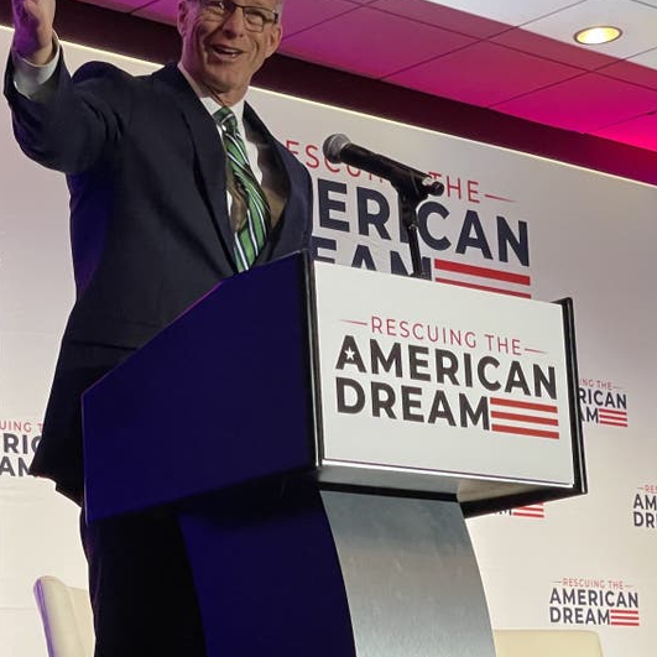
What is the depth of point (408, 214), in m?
1.855
